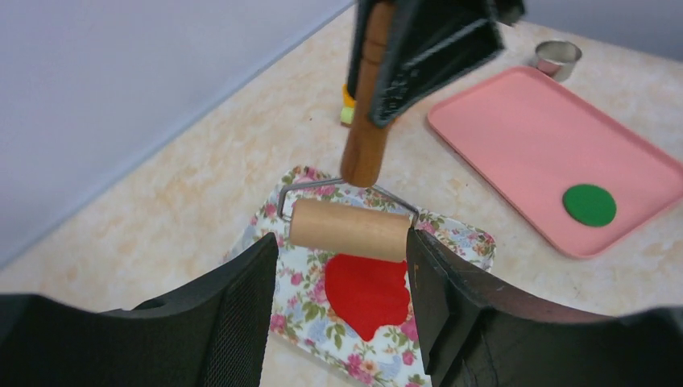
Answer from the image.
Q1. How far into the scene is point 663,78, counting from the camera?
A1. 21.9 inches

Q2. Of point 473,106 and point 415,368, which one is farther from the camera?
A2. point 473,106

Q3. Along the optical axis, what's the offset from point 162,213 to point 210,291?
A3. -16.6 inches

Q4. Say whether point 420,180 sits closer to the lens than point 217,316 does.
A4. no

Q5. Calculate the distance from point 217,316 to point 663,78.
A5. 29.7 inches

